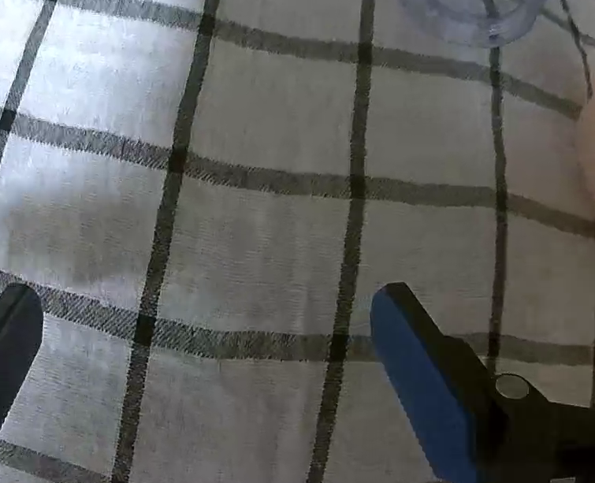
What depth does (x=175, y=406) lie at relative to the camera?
139 millimetres

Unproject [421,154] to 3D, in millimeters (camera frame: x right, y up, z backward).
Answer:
(46, 30, -173)

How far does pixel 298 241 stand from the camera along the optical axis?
0.514 ft

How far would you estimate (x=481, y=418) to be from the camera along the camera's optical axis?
76mm

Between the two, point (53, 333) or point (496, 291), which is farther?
point (496, 291)

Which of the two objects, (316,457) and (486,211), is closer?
(316,457)

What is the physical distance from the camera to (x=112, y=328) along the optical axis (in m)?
0.14

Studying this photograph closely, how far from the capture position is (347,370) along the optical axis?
153 millimetres

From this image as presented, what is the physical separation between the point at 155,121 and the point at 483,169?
0.406ft

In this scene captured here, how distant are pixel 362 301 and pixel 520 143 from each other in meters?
0.10

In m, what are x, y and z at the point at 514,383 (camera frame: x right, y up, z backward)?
(0.042, -0.028, -0.083)

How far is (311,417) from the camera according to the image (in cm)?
14.8

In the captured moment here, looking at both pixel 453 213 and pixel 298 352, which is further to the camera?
pixel 453 213

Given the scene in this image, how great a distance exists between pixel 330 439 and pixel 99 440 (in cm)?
7.2

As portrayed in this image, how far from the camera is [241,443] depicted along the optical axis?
0.466 feet

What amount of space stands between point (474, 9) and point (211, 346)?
0.506ft

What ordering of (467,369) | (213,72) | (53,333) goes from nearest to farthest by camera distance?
1. (467,369)
2. (53,333)
3. (213,72)

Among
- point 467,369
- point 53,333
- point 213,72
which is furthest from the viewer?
point 213,72

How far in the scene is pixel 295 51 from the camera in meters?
0.17

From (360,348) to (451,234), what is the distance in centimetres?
5.2

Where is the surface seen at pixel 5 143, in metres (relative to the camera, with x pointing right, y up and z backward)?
(-0.097, 0.031, -0.138)

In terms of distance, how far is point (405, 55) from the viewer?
7.05 inches
